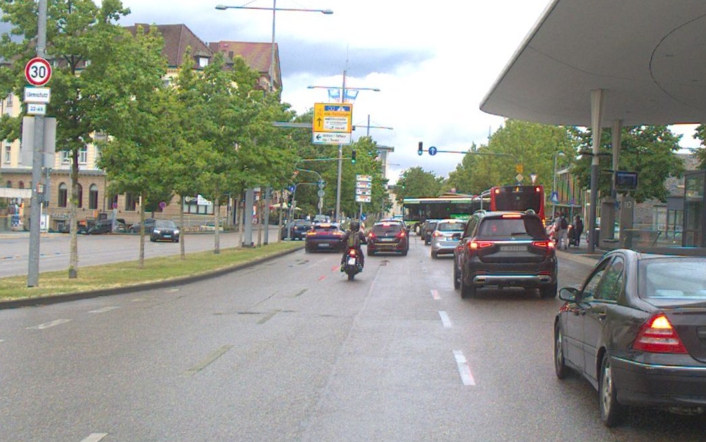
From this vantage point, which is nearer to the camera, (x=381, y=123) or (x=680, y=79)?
(x=680, y=79)

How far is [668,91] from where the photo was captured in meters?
48.0

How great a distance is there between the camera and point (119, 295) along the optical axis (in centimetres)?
2382

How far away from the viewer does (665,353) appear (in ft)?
25.1

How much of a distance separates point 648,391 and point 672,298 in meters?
0.69

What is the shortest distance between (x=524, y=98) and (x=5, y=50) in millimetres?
34401

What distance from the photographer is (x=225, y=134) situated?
1737 inches

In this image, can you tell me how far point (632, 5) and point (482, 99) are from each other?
30.7m

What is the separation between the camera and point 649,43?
3621cm

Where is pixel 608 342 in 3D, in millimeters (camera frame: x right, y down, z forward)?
(1823, 829, 7723)

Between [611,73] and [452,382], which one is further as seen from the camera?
[611,73]

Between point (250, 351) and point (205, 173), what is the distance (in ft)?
82.1

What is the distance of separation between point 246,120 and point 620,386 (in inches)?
1447

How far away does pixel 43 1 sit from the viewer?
26151mm

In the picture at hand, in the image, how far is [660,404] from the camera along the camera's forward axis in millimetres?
7683

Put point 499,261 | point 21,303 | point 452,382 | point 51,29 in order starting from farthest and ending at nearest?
point 51,29, point 499,261, point 21,303, point 452,382

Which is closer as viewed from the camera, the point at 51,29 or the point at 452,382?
the point at 452,382

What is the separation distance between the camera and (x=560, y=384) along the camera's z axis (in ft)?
36.4

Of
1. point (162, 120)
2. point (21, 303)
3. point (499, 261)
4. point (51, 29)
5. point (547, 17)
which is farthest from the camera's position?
point (547, 17)

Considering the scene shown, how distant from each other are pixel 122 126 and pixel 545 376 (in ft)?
52.1

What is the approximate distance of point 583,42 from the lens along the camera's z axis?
38066 mm

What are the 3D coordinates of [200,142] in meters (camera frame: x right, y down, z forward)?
(-5.47, -2.69, 38.71)

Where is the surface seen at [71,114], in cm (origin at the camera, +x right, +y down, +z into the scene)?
(-674, -244, 2590)
